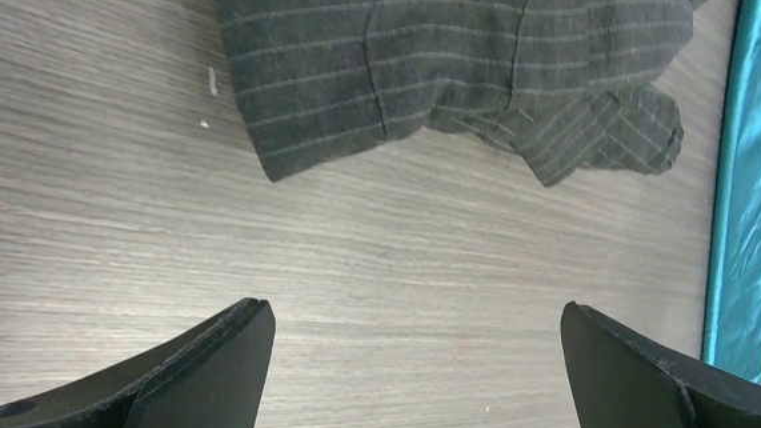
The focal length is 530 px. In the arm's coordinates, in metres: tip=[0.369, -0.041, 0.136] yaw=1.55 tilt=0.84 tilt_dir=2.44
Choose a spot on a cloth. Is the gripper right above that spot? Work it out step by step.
Cloth: pixel (368, 32)
Where the gripper would land: (267, 230)
Gap right in the picture ≈ 0.027 m
Gap up in the picture ≈ 0.084 m
Picture right, in the arm's axes = (cos(yaw), sin(yaw)) = (cos(1.55), sin(1.55)) = (0.021, 1.000)
Picture up, in the arm's axes = (-sin(yaw), cos(yaw)) = (-1.000, 0.021)
Move = gap right × picture right + gap up × picture up = 0.027 × (0.021, 1.000) + 0.084 × (-1.000, 0.021) = (-0.083, 0.029) m
Target = tip + move = (0.369, -0.041) + (-0.083, 0.029) = (0.286, -0.012) m
Distance to move = √((-0.083)² + 0.029²) = 0.088 m
Lined up (within 0.02 m)? 0.088 ≥ 0.02, so no
